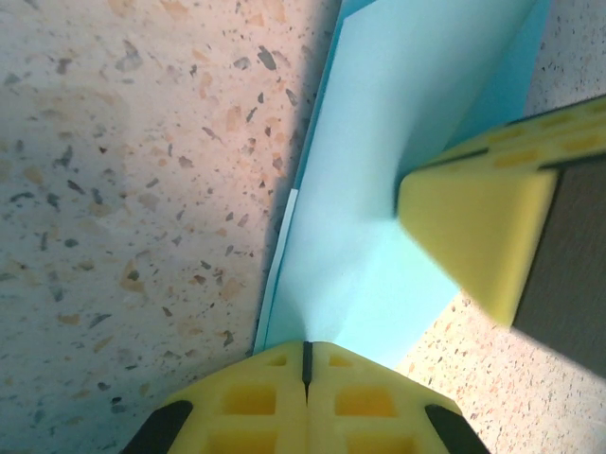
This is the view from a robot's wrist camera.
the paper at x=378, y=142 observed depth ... 9.3 centimetres
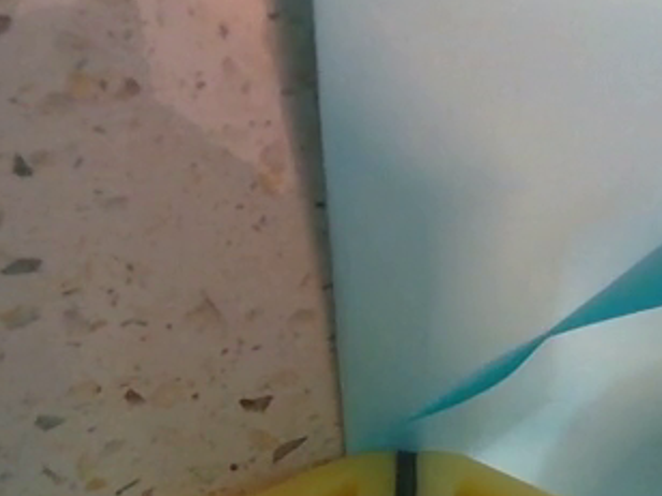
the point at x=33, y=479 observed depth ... 7.4 centimetres
